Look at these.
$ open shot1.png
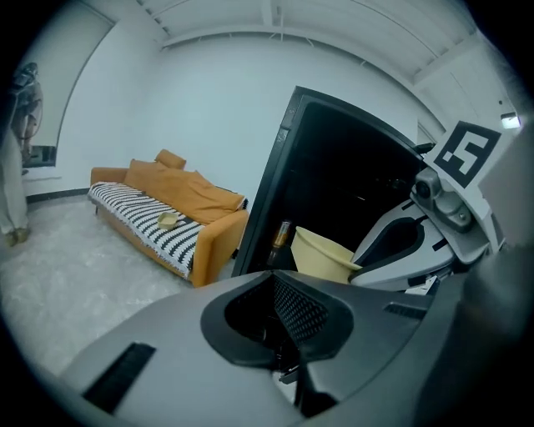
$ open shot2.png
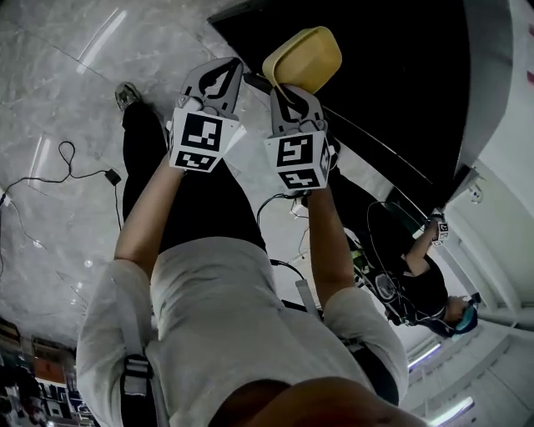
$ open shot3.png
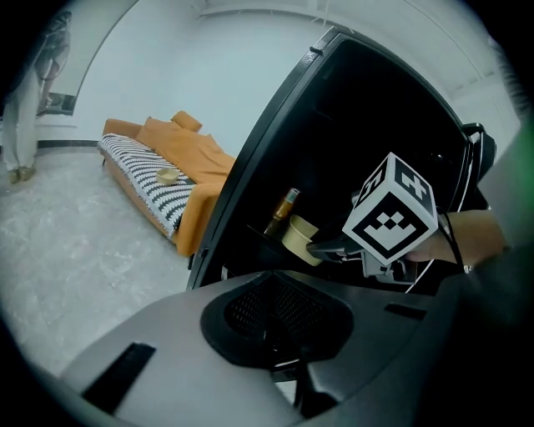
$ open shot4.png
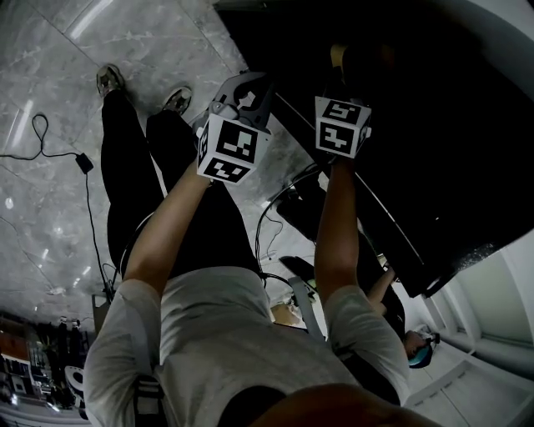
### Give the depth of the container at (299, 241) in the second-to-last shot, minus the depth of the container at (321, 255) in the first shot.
10.7 cm

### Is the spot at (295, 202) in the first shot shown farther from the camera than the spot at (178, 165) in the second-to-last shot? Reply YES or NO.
NO

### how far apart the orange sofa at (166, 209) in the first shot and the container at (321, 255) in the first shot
121.3 cm

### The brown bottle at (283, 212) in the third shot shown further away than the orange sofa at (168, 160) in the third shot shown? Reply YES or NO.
NO

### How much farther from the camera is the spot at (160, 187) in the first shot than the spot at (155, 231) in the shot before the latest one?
26.7 cm

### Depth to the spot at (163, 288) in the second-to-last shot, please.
49.0 cm

